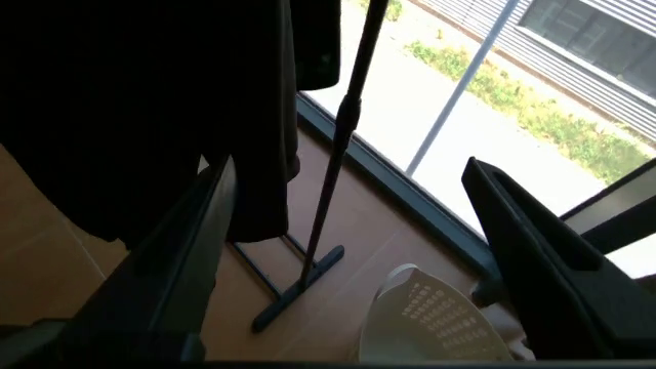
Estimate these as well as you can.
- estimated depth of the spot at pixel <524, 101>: 41 inches.
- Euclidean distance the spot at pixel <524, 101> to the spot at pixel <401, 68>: 18 inches.
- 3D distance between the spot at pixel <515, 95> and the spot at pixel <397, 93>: 17 inches.
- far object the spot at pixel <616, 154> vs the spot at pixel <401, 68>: The spot at pixel <401, 68>.
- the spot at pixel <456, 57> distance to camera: 44 inches.
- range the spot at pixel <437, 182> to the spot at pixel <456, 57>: 20 inches.
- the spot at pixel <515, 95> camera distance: 41 inches.
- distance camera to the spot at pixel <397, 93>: 53 inches.
